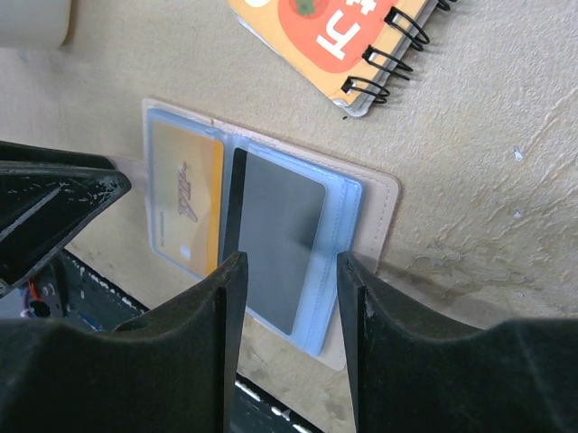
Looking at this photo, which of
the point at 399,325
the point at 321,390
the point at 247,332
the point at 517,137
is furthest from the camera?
the point at 247,332

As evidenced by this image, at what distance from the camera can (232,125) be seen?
0.18 m

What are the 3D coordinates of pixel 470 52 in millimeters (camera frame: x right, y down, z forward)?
(56, -54, 111)

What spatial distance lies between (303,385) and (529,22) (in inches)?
7.69

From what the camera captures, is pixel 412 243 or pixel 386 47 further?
pixel 412 243

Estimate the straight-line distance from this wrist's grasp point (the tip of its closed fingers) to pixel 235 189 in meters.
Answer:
0.05

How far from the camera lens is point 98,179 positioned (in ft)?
0.63

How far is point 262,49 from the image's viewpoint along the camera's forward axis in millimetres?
155

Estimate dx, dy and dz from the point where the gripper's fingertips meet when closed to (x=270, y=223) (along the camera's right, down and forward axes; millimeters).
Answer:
(-11, -15, 21)

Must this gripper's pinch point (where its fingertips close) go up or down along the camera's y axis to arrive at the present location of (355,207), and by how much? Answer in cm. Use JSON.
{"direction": "up", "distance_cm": 2.2}

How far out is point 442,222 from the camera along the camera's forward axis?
132 mm

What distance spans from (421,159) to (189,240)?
0.14m

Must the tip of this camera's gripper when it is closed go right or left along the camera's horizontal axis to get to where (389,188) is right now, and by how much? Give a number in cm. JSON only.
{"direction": "right", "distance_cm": 3.8}

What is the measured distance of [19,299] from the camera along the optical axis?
19.69 inches

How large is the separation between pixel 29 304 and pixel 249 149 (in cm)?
44.4

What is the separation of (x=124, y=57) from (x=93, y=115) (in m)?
0.06

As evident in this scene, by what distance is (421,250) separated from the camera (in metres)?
0.14

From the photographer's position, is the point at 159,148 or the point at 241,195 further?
the point at 159,148

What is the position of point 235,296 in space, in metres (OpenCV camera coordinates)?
(-0.019, 0.024, 0.115)

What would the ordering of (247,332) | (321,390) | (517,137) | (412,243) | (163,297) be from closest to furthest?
(517,137)
(412,243)
(321,390)
(247,332)
(163,297)

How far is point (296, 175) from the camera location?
0.507 feet

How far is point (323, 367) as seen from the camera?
0.627ft

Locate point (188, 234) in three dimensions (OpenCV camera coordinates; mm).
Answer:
(-63, 8, 209)

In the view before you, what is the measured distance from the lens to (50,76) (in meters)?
0.27

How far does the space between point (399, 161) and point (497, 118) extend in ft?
0.12

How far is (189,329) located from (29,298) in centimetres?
48.7

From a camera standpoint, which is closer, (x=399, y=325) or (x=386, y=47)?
(x=399, y=325)
